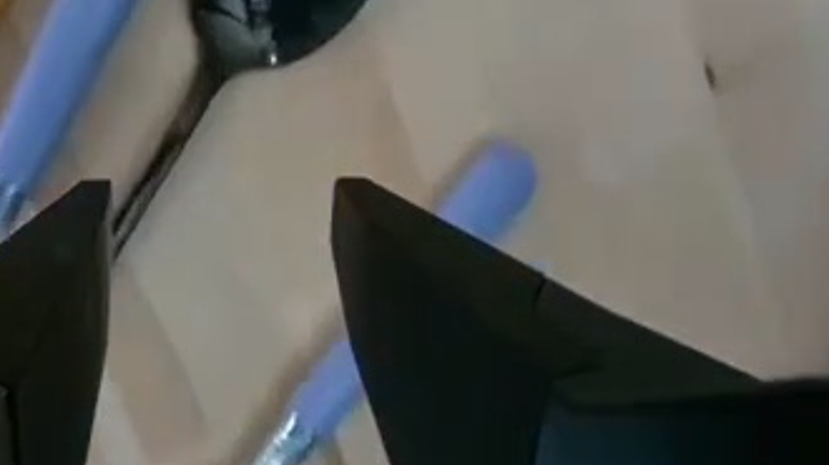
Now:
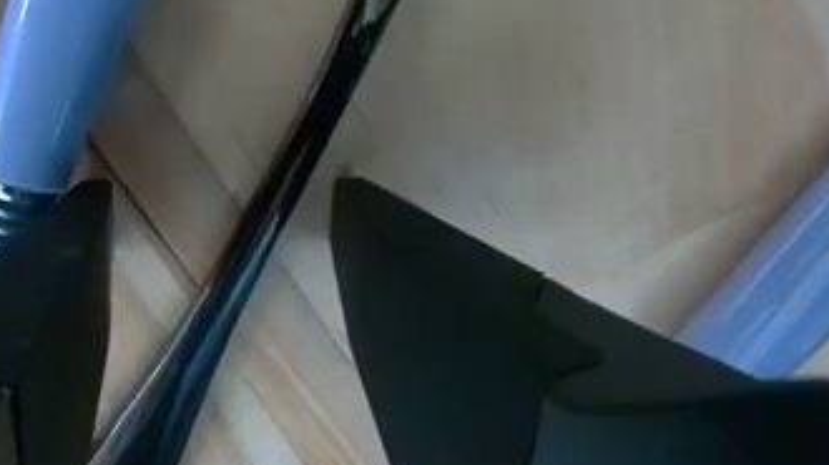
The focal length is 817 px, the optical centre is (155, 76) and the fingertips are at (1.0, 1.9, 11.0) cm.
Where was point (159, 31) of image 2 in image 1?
[77, 114]
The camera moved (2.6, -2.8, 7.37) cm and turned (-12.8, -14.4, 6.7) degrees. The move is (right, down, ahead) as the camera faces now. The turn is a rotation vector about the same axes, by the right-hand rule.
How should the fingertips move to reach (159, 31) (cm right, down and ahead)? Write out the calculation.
Match in image 1: (77, 114)
Lens distortion: small
Corrected for the turn = (77, 114) rotated by (12.8, 14.4, -6.7) degrees = (279, -74)
Disparity in x = 279 - 159 = 120 px
Pixels from centre = 279 - 155 = 124 px
Depth = (focal length * move right - pixels from centre * move ahead) / disparity = (817 * 2.6 - 124 * 7.37) / 120 = (2124.2 - 913.88) / 120 = 1210.32 / 120 = 10.1 cm
Right of the camera = (x - centre x) * depth / focal length = (159 - 155) * 10.1 / 817 = 0.0 cm
Down from the camera = (y - centre y) * depth / focal length = (31 - 76) * 10.1 / 817 = -0.6 cm
Offset = (right, down, depth) - fingertips = (0.0, -0.6, 10.1) - (1.0, 1.9, 11.0) = (-1.0, -2.5, -0.9) cm
Would closing now pinch that exact spot? no
